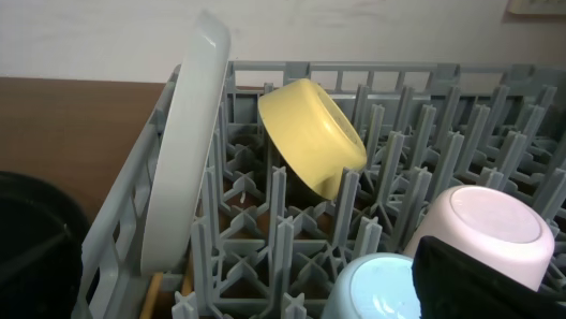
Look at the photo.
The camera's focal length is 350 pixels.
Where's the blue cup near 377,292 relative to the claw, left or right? Right
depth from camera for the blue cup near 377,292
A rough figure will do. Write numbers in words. Fifteen centimetres
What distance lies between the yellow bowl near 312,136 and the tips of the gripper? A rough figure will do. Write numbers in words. Twenty centimetres
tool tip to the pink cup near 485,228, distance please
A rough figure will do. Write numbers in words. Sixteen centimetres
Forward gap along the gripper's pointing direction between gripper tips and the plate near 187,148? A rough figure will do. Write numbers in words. Eight centimetres
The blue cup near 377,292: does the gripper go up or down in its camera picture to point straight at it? Down
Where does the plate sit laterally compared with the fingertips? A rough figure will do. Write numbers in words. Left: three centimetres
